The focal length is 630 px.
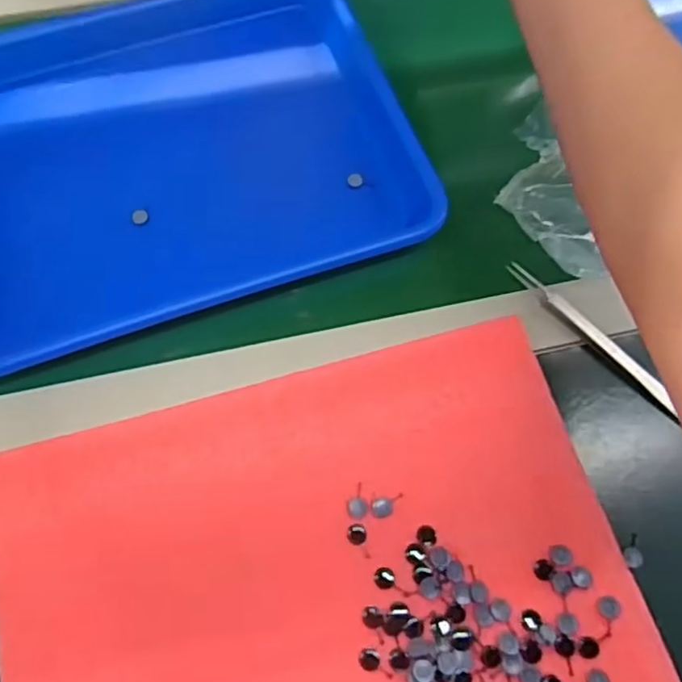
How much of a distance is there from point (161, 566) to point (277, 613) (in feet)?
0.226

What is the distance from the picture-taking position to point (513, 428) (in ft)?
1.307

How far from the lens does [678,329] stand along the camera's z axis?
11.51 inches

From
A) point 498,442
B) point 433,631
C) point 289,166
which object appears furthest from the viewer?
point 289,166

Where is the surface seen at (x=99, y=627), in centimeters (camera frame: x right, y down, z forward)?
(-13.1, 15.4, 33.4)

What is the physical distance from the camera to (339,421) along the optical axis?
0.380 metres

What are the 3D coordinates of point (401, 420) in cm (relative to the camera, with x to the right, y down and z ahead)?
(3.4, 4.6, 38.6)

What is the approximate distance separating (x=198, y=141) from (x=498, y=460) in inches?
11.85

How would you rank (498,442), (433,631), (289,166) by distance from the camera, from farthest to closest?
(289,166)
(498,442)
(433,631)

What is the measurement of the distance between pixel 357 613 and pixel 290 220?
24.8 cm

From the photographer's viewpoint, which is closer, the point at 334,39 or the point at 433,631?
the point at 433,631

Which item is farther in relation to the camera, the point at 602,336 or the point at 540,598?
the point at 602,336

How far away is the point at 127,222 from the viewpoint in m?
0.418

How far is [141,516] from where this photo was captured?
0.353m

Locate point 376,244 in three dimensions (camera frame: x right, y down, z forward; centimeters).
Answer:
(2.1, -6.4, 41.6)

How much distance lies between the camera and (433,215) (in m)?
0.417

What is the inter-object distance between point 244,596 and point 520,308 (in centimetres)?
24.3

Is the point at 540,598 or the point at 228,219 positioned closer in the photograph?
the point at 540,598

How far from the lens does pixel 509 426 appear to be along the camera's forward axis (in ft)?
1.307

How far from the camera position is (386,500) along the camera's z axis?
371 mm

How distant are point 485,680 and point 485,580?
0.159 ft

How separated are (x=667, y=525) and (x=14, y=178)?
467 mm

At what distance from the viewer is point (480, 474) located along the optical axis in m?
0.387
